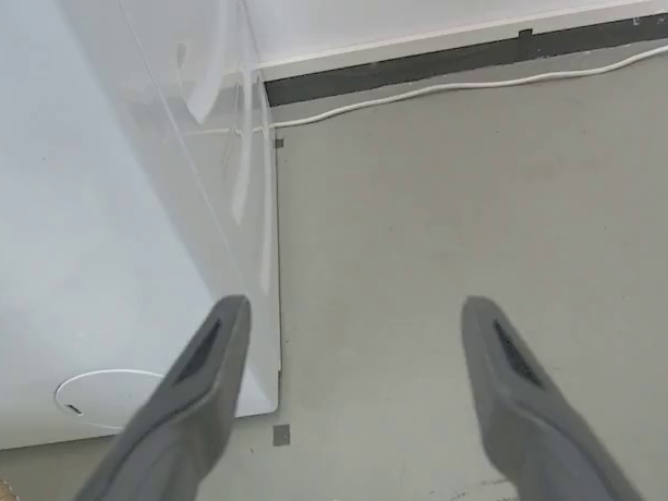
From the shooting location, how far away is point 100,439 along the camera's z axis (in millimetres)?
513

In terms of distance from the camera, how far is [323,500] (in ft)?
1.498

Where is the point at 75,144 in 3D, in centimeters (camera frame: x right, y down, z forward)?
(-12.0, -4.9, 25.0)

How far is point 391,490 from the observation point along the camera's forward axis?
0.455 meters

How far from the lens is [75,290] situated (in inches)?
12.88

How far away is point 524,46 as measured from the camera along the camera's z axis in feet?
2.629

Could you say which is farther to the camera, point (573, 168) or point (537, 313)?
point (573, 168)

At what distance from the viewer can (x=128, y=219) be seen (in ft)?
0.945

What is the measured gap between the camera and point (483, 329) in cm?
9.9

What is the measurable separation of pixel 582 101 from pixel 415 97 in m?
0.236

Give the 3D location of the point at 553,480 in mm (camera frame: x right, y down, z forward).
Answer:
(30, 32, 71)

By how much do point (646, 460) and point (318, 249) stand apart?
0.401 m

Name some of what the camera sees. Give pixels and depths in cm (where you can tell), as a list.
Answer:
- grey floor [628, 351]: 50.7 cm
- white cable [495, 82]

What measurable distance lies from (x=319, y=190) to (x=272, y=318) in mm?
239

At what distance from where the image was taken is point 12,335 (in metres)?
0.356

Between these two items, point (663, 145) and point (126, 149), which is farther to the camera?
point (663, 145)

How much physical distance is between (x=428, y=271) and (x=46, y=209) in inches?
16.49

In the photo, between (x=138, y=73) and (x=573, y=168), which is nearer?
(x=138, y=73)
